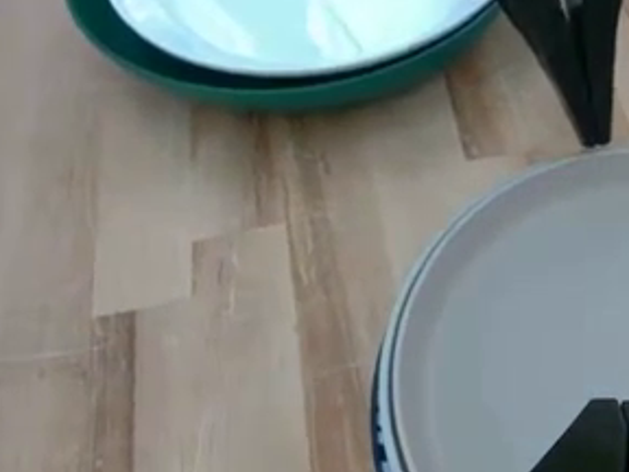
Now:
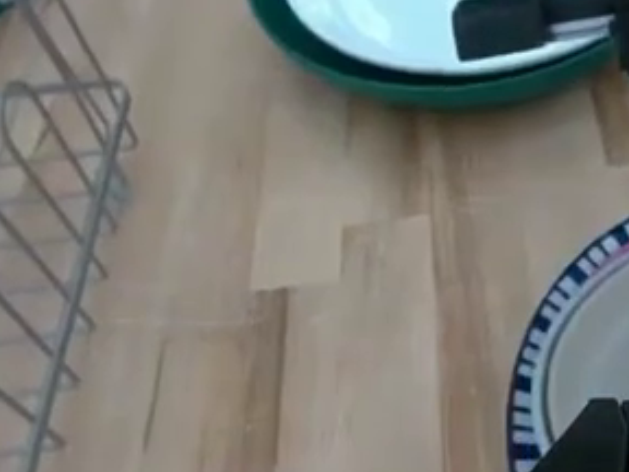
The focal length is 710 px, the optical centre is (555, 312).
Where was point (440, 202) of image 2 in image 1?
[295, 208]
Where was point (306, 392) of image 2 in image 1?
[160, 419]
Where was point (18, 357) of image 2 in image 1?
out of view
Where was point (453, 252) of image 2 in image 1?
[311, 259]
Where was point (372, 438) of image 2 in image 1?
[235, 459]
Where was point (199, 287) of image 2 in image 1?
[33, 318]
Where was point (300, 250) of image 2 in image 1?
[145, 269]
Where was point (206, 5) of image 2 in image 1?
[23, 12]
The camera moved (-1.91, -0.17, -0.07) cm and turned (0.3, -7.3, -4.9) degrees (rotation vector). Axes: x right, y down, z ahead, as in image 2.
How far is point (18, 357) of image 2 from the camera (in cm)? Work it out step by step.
Same point in image 1: out of view, so can't triangulate
Depth ≈ 32.2 cm
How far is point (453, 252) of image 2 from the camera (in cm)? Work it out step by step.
Same point in image 1: (311, 259)
Lens distortion: small
With the camera's turn undone = (311, 259) rotated by (-0.3, 7.3, 4.9) degrees = (413, 248)
Shift in x = 413 − 453 = -40 px
Pixels from centre = 413 − 555 = -142 px
Depth = (focal length × move right − pixels from centre × move ahead) / shift = (710 × (-1.91) − (-142) × (-0.07)) / (-40) = (-1356.1 − 9.94) / (-40) = -1366.04 / (-40) = 34.2 cm
